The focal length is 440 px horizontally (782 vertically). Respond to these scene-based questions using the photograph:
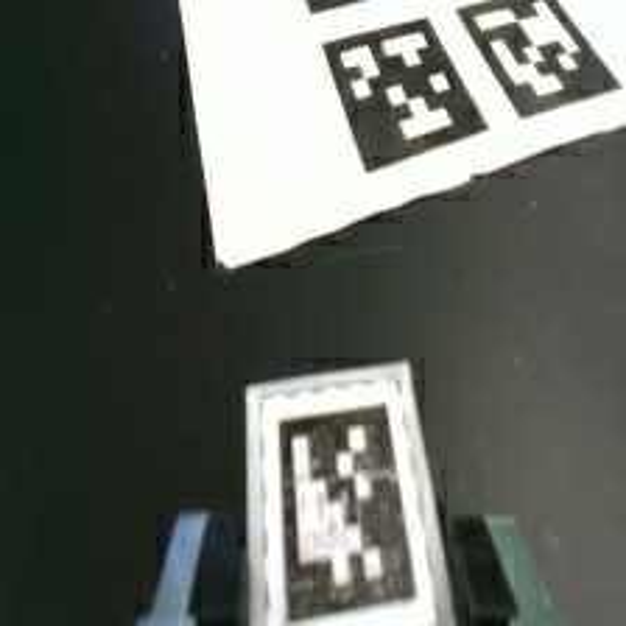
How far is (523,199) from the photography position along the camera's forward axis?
0.474 ft

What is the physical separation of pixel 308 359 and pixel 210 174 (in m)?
0.053

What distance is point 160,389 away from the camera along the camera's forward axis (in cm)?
11.4

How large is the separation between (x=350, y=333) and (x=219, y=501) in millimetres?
43

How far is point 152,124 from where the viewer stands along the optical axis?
0.509 feet

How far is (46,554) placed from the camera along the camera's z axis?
0.319ft

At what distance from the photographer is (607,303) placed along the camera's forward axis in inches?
5.06

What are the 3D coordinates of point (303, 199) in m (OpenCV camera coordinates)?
(-0.005, -0.020, 0.142)

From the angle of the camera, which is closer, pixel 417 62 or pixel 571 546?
pixel 571 546

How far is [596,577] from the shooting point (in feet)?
0.322

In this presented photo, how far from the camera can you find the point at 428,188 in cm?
14.5

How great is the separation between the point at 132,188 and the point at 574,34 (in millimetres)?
176

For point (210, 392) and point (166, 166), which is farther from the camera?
point (166, 166)

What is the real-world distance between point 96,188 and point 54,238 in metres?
0.016

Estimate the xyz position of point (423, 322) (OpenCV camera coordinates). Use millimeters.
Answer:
(30, 2, 124)

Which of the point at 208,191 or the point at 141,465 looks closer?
the point at 141,465

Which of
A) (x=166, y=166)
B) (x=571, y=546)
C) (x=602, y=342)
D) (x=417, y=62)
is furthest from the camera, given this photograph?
(x=417, y=62)

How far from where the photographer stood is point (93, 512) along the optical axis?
101mm

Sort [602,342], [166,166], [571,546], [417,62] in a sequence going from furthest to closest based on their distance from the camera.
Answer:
[417,62], [166,166], [602,342], [571,546]

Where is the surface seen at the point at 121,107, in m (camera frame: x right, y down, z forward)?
(-0.070, -0.040, 0.158)

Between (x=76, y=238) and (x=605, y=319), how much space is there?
0.509 ft

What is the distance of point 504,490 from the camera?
4.16 inches

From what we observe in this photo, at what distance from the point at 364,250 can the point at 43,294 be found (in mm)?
92
